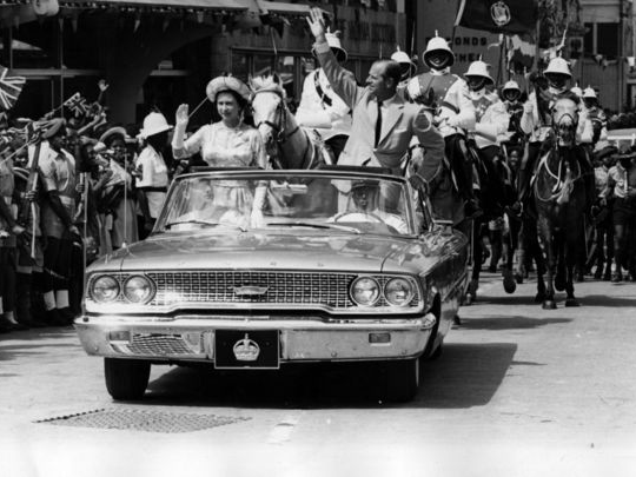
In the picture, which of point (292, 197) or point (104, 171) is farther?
point (104, 171)

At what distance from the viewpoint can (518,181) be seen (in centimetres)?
2053

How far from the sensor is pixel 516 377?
13115 mm

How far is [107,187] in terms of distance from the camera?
1871 centimetres

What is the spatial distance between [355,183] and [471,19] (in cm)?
2041

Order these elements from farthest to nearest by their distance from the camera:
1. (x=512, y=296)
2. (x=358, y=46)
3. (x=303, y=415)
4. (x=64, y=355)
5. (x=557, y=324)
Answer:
1. (x=358, y=46)
2. (x=512, y=296)
3. (x=557, y=324)
4. (x=64, y=355)
5. (x=303, y=415)

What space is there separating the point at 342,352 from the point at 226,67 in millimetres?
20802

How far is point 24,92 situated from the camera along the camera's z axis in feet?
84.3

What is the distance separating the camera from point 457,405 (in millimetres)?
11686

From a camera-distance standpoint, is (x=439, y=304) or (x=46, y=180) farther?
(x=46, y=180)

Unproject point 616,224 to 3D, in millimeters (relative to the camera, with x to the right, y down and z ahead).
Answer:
(3915, -185, 24790)

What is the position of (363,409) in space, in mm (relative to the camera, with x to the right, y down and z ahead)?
(276, 1038, 11500)

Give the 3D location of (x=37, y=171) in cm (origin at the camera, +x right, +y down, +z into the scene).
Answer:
(-249, -59, 1675)

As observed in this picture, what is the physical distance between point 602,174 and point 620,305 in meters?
5.93

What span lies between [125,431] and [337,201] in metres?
2.75

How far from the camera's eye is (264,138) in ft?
49.2

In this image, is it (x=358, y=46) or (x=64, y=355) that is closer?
(x=64, y=355)

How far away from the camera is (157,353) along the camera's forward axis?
11205 millimetres

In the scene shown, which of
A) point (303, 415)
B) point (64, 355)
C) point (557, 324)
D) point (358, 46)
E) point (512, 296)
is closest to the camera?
point (303, 415)

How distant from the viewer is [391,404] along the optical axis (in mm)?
11702

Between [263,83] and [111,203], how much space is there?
139 inches

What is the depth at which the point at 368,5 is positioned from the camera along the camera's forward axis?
3865 cm

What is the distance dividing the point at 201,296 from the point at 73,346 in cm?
404
